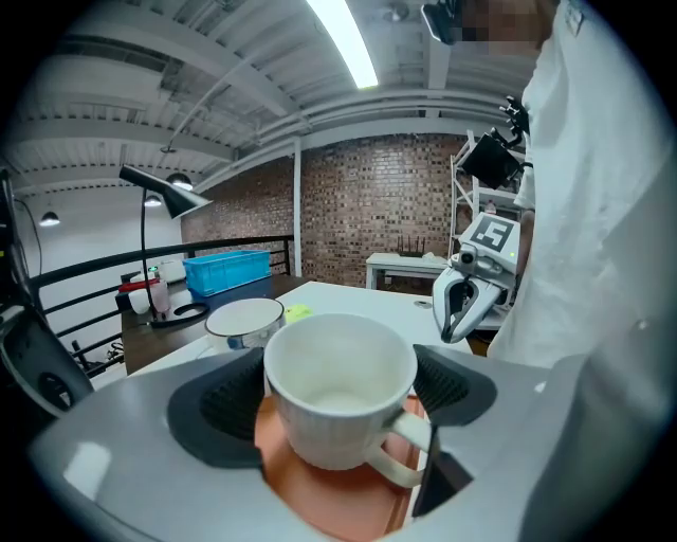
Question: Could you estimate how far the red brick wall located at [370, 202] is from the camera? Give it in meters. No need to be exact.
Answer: 2.09 m

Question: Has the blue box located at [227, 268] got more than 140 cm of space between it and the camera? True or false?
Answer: false

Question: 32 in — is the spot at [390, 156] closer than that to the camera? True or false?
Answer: false

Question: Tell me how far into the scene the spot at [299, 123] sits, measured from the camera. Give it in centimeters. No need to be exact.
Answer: 175 cm

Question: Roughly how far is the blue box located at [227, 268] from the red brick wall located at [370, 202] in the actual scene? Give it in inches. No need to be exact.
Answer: 77 in

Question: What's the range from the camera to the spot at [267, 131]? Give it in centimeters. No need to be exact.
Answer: 200 cm

